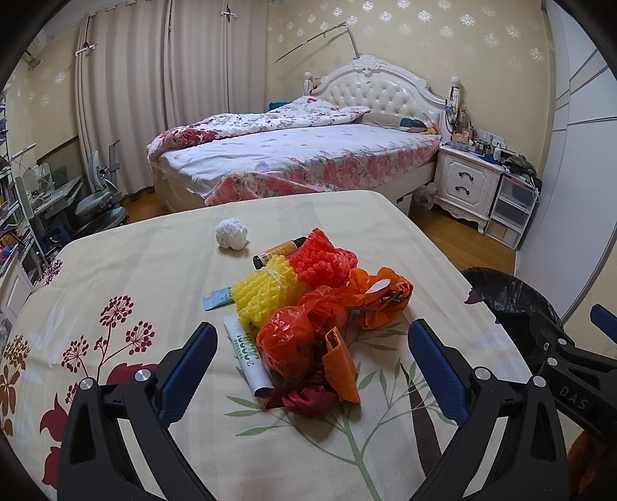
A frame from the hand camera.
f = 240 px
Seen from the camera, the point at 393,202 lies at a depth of 1.313 m.
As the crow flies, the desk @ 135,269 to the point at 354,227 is 0.336 m.
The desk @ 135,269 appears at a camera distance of 0.275 m.
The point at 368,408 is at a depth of 0.149 m.
